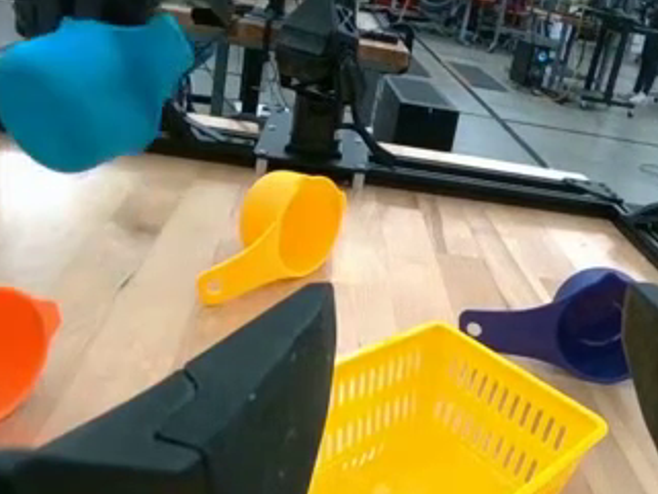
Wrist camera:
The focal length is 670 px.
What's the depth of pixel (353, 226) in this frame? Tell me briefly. 63.9 centimetres from the camera.
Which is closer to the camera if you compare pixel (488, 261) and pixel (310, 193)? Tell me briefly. Closer: pixel (310, 193)
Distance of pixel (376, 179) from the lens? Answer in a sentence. It's about 75.4 centimetres away.
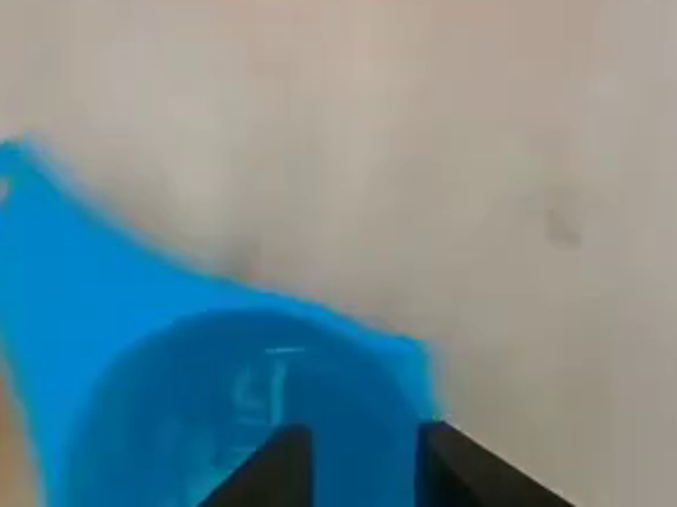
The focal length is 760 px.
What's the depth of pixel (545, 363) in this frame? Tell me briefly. 20.2 centimetres from the camera.
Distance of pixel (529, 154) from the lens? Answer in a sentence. It's about 20.9 centimetres away.
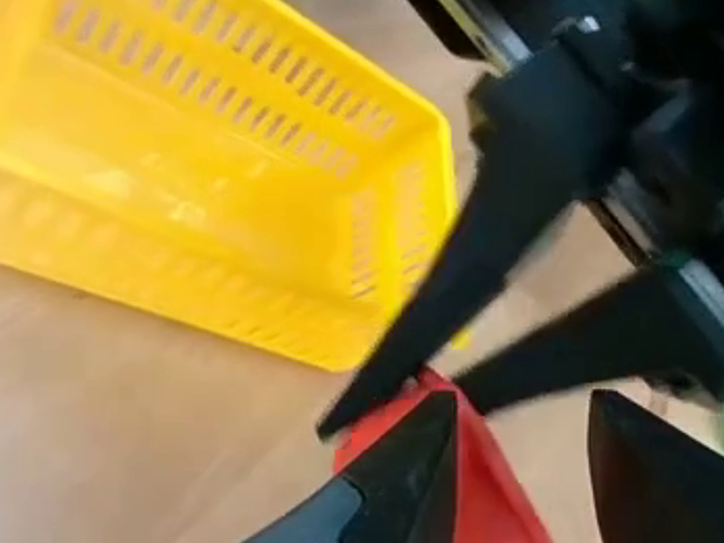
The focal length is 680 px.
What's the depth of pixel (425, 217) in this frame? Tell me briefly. 26.0 centimetres from the camera.
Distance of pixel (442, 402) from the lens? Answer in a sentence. It's about 9.9 centimetres away.
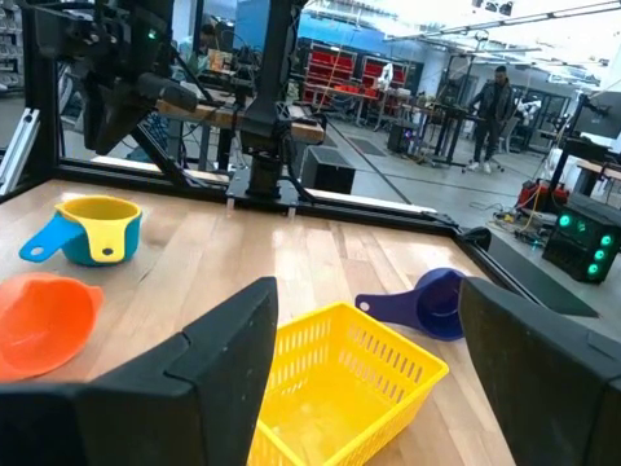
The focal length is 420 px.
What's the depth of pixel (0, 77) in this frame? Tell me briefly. 435.7 centimetres from the camera.
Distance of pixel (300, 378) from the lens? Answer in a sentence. It's about 35.3 centimetres away.
